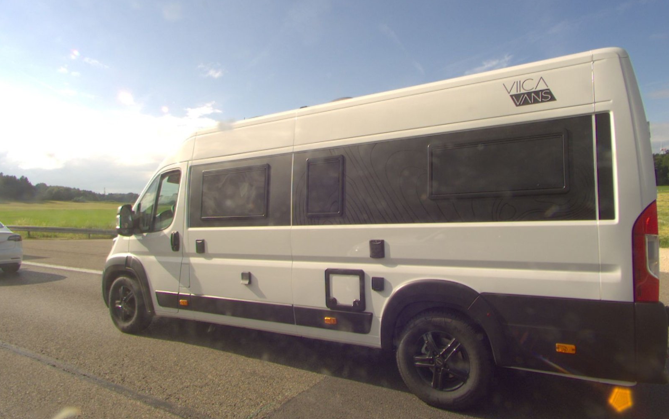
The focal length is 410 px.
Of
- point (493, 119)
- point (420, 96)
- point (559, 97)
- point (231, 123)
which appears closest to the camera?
point (559, 97)

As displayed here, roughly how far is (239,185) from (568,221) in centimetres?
357

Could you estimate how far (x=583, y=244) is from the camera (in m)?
2.67

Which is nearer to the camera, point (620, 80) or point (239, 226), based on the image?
point (620, 80)

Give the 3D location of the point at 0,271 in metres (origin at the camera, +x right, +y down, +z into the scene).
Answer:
(-8.44, 1.51, 10.24)

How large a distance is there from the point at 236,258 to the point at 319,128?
1514 mm

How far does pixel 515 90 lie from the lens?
2956mm

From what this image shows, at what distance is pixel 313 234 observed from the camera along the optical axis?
3686mm

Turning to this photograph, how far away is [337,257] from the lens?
357 cm

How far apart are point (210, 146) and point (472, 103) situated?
9.10ft

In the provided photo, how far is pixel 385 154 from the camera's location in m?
3.44

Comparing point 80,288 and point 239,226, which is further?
point 80,288

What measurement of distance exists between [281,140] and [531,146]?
2202 millimetres

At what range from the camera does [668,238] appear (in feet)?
8.33

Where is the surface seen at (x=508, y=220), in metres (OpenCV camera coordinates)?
(1.21, 0.08, 2.91)

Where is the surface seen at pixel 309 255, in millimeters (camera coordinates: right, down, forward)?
(-233, 401, 3725)

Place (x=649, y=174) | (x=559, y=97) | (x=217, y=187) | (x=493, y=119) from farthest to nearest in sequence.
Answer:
(x=217, y=187), (x=493, y=119), (x=559, y=97), (x=649, y=174)

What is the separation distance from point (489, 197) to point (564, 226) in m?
0.50

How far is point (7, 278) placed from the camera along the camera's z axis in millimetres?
9354

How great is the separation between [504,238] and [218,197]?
323 centimetres

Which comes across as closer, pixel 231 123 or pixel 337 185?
pixel 337 185

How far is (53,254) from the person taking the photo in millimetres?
14685

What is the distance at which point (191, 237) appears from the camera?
4.51 metres
